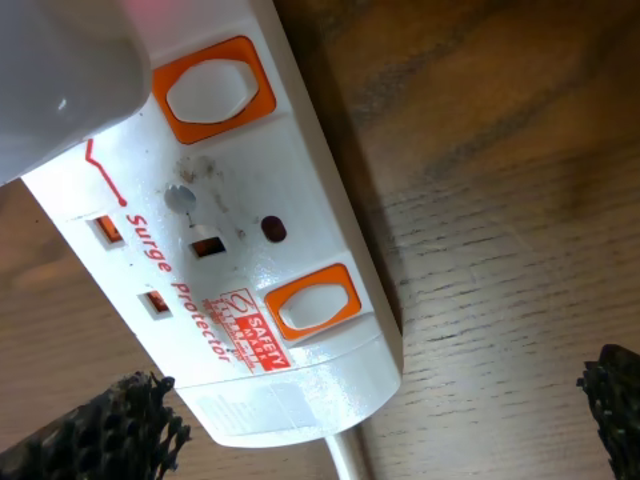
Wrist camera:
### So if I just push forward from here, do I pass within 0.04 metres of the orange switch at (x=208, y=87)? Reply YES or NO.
NO.

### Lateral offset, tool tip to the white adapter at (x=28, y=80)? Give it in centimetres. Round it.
left: 4

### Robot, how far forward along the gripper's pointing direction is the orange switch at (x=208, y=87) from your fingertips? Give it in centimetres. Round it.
2

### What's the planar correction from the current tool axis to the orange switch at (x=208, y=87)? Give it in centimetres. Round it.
left: 3; up: 6

